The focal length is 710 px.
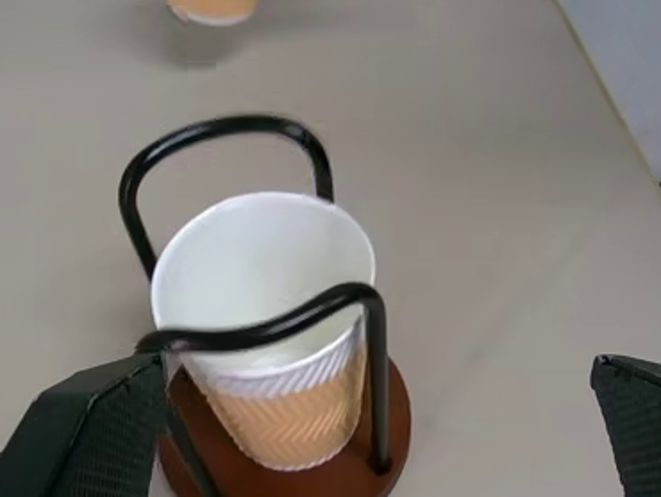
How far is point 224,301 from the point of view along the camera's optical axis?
26.1cm

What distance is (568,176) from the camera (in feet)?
1.227

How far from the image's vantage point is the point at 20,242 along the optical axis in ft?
1.223

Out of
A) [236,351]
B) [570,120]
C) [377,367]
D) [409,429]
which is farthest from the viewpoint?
[570,120]

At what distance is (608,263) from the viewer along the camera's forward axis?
13.19 inches

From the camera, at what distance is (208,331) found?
0.176 m

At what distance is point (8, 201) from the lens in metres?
0.395

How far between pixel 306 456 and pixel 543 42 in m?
0.314

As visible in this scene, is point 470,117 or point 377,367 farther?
point 470,117

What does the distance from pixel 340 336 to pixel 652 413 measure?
124 mm

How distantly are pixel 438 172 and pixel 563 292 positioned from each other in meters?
0.095

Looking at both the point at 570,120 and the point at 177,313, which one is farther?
the point at 570,120

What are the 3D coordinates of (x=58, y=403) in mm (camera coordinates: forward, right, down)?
(75, -30, 17)

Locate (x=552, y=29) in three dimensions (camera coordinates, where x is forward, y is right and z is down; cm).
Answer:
(45.8, 13.8, -13.5)

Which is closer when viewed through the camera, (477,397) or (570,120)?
(477,397)

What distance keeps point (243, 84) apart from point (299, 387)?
0.893 feet

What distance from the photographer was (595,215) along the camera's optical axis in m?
0.355

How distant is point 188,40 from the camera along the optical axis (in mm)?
475

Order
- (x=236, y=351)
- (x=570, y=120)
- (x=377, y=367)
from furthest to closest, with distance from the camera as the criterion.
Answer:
(x=570, y=120) > (x=377, y=367) > (x=236, y=351)

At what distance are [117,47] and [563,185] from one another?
30.2 centimetres

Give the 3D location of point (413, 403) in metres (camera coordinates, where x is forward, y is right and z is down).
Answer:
(0.294, 0.035, 0.065)

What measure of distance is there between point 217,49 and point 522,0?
20.1 cm

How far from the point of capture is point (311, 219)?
0.795 ft
